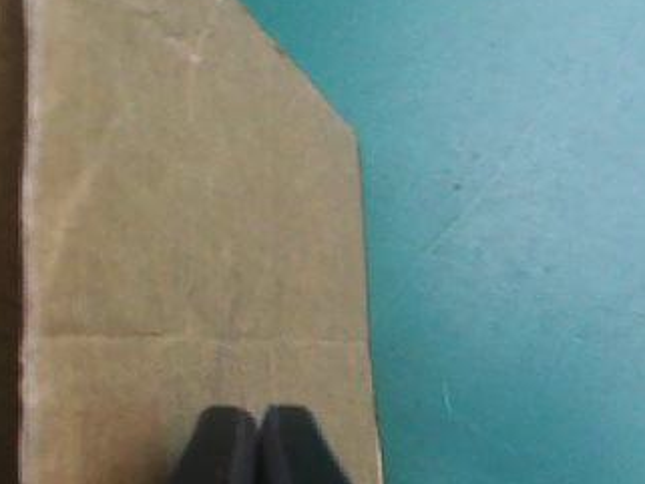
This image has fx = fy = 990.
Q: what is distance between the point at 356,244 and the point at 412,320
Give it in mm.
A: About 29 millimetres.
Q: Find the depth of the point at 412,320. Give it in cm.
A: It's roughly 26.5 centimetres from the lens.
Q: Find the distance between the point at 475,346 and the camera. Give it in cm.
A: Roughly 26.1 centimetres from the viewpoint.
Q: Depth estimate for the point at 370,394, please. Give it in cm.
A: Its depth is about 25.6 centimetres.
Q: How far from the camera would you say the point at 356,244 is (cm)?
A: The camera is 25.2 centimetres from the point at 356,244.
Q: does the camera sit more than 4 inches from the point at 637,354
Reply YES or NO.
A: YES.
